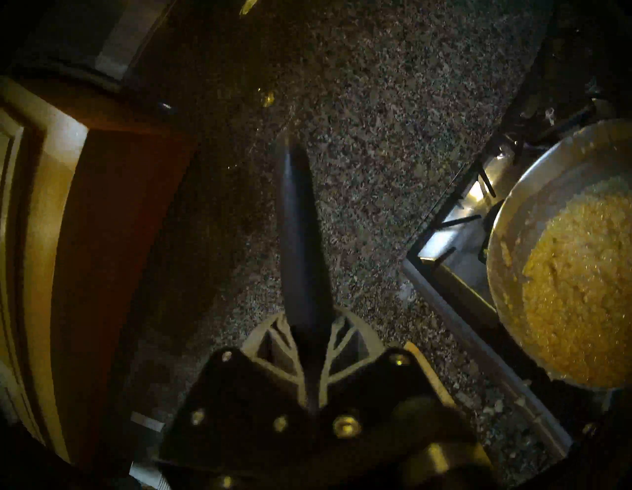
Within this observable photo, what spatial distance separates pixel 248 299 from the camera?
1.738 ft

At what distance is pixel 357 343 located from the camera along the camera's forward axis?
0.094m

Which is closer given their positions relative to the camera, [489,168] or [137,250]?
[489,168]

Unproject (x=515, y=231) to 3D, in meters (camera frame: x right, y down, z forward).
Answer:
(0.190, -0.010, 0.199)

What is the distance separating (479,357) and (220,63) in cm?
58.4

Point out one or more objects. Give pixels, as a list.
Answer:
- oatmeal [580, 301]

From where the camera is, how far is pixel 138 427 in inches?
25.96

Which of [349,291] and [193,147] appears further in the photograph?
[349,291]

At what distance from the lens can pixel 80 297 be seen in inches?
10.22

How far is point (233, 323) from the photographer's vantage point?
54.8cm

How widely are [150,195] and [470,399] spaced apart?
0.508 metres

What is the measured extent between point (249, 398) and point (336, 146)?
0.441 m

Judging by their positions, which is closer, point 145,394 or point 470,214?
point 470,214

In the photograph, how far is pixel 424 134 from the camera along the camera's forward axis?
1.459ft

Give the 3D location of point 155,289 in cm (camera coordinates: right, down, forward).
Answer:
(-34.3, 10.2, 49.7)

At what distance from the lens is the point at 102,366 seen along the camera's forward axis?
472mm

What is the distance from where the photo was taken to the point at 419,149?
45.4 centimetres

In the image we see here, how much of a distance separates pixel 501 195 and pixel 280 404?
0.416 metres
